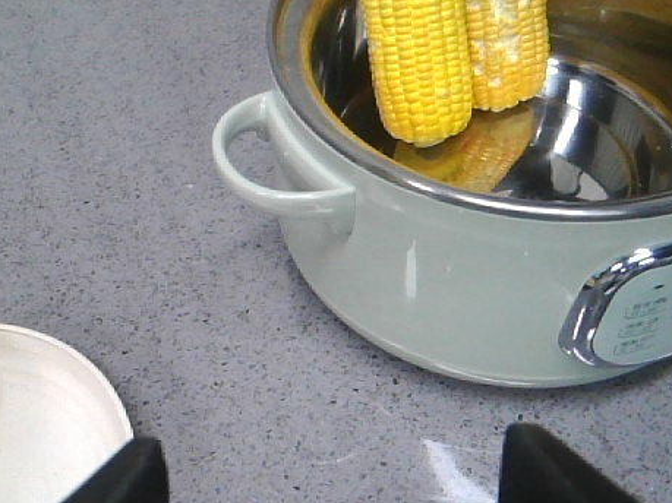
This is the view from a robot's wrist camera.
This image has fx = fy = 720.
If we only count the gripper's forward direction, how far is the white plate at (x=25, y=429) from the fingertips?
Something like 20.0 centimeters.

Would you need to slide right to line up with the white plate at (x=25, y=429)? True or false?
False

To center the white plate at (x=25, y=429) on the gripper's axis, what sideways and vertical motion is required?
It's 14.2 centimeters to the left and 11.2 centimeters down in the gripper's frame.

